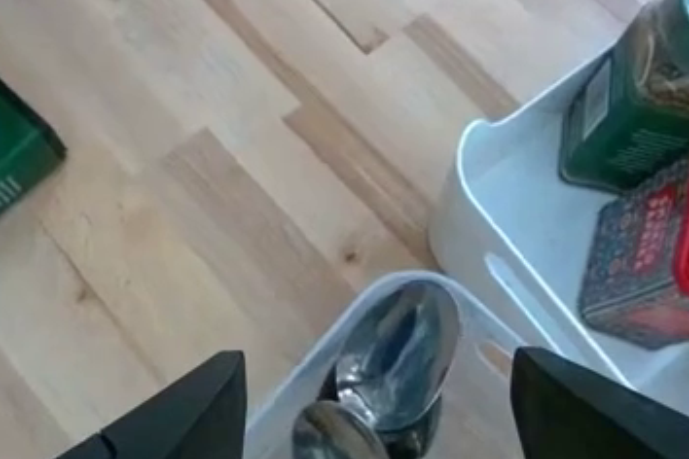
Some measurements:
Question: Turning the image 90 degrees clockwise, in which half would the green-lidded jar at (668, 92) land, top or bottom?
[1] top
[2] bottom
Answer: 2

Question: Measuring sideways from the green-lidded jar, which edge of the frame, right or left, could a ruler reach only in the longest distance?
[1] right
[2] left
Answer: 2

